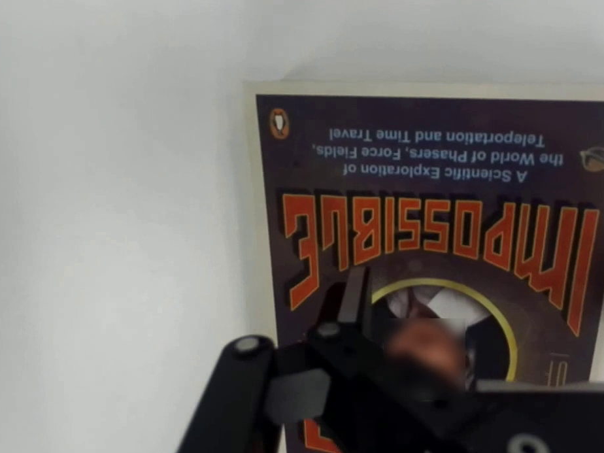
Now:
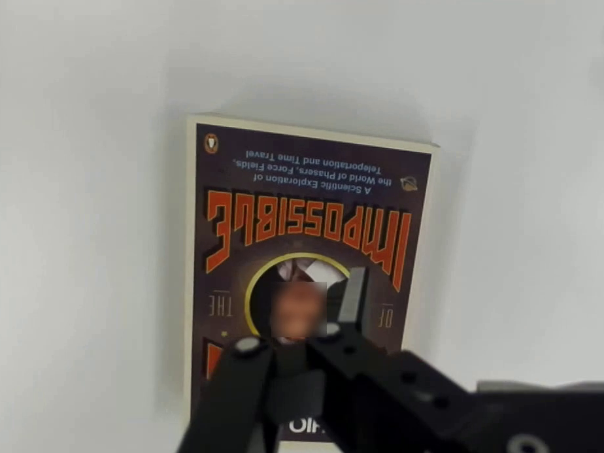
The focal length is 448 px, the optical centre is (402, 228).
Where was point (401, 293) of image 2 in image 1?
[581, 338]
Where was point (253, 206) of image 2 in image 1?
[346, 212]
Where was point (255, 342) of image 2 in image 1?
on the gripper
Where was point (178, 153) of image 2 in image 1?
[239, 143]
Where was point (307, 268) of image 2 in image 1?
[430, 301]
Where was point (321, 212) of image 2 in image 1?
[448, 216]
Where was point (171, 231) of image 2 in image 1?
[243, 254]
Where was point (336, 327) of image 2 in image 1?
on the gripper
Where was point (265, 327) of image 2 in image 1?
hidden
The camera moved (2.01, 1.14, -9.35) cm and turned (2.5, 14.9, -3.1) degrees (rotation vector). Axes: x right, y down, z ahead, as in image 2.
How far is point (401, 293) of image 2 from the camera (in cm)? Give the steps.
Same point in image 1: (581, 338)
Lens distortion: small
Without the rotation = (581, 338) rotated by (-2.5, -14.9, 3.1) degrees = (451, 357)
Disparity in y = 357 - 293 = 64 px
Pixels from centre = 357 - 228 = 129 px
Depth = (focal length * move down - pixels from centre * move ahead) / disparity = (448 * 1.14 - 129 * (-9.35)) / 64 = (510.72 - (-1206.15)) / 64 = 1716.87 / 64 = 26.8 cm
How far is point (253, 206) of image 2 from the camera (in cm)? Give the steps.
Same point in image 1: (346, 212)
Lens distortion: small
Without the rotation = (346, 212) rotated by (-2.5, -14.9, 3.1) degrees = (221, 225)
Disparity in x = 221 - 253 = -32 px
Pixels from centre = 221 - 402 = -181 px
Depth = (focal length * move right - pixels from centre * move ahead) / disparity = (448 * 2.01 - (-181) * (-9.35)) / (-32) = (900.48 - 1692.35) / (-32) = -791.87 / (-32) = 24.7 cm
